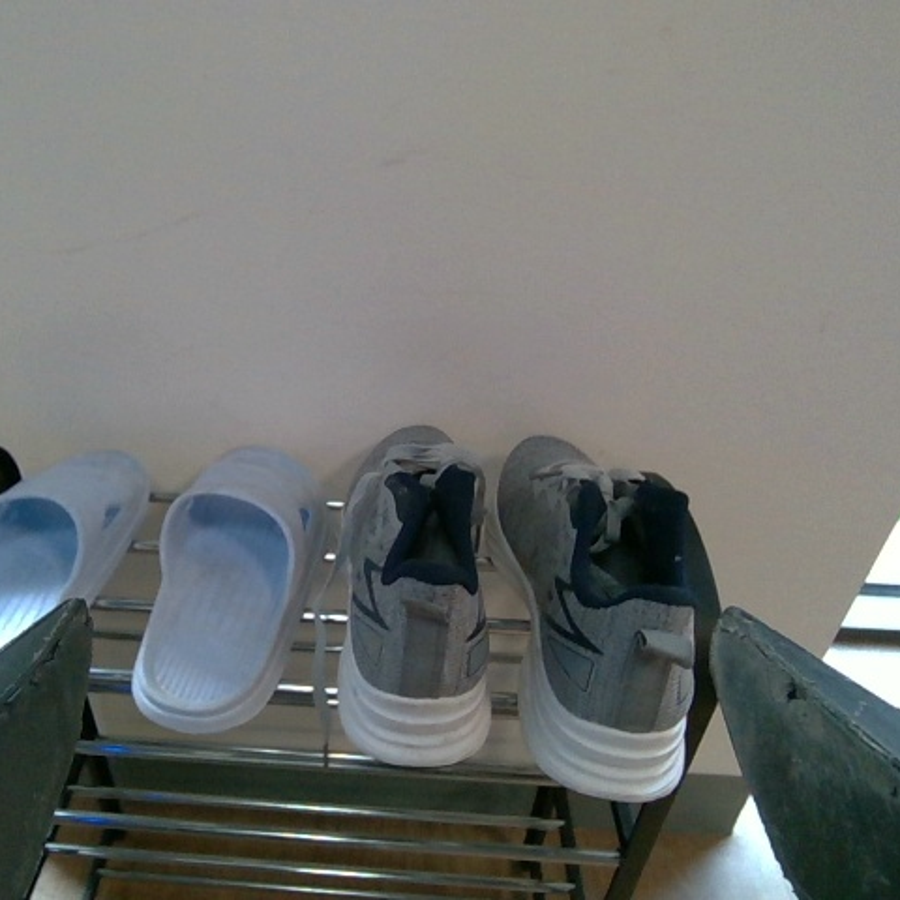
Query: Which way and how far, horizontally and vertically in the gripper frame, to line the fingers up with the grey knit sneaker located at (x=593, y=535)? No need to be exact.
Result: 12 cm to the right, 16 cm down
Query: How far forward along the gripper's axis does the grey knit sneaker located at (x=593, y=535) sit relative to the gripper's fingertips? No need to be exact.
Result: 24 cm
